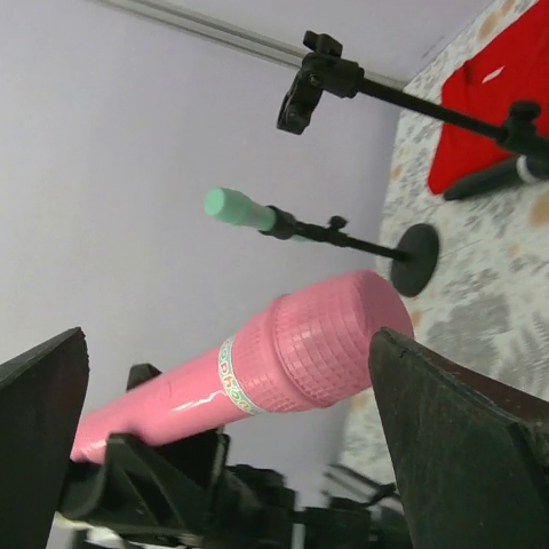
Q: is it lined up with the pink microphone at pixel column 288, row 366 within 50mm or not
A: yes
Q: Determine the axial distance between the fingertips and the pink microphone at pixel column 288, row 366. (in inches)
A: 0.2in
